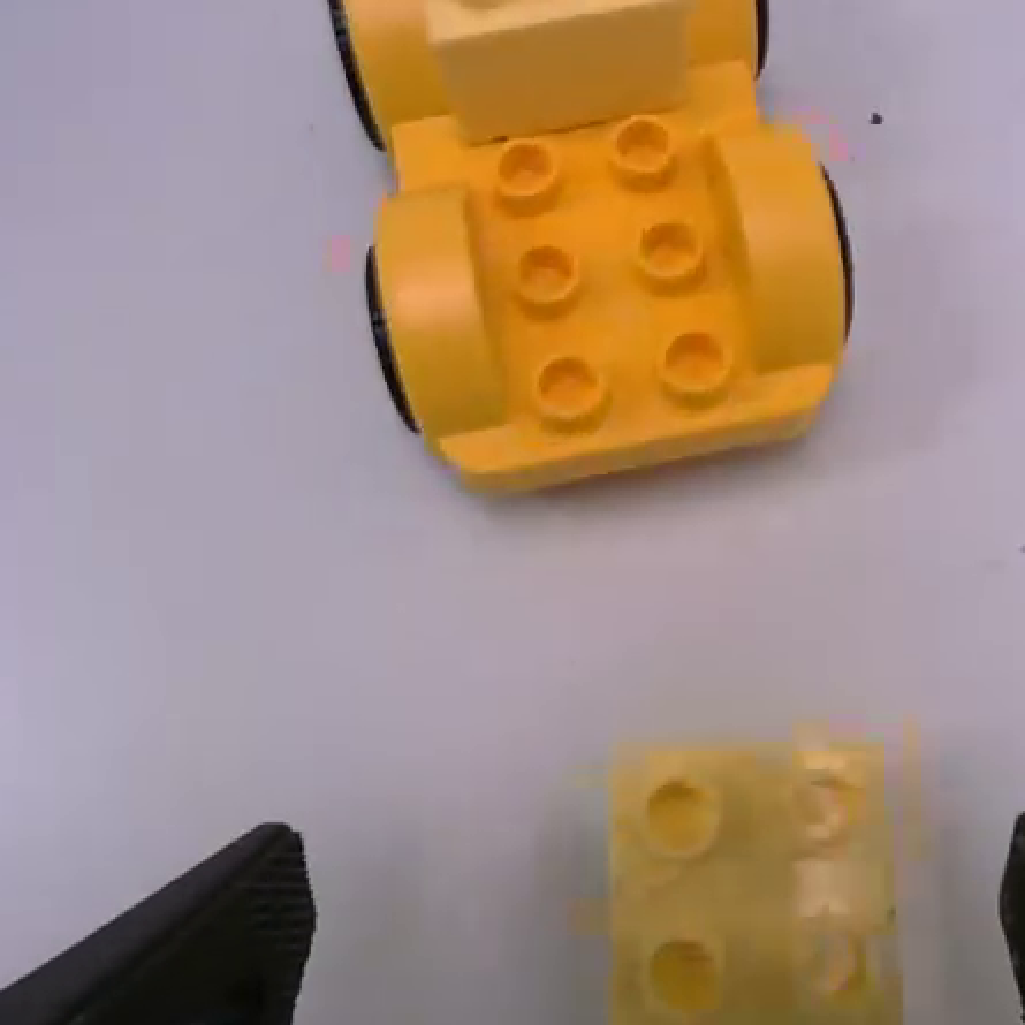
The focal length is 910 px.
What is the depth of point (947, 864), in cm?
11.8
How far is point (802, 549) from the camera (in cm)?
12.9
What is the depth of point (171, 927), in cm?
7.0
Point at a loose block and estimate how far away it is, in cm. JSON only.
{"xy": [756, 913], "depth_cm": 9.5}
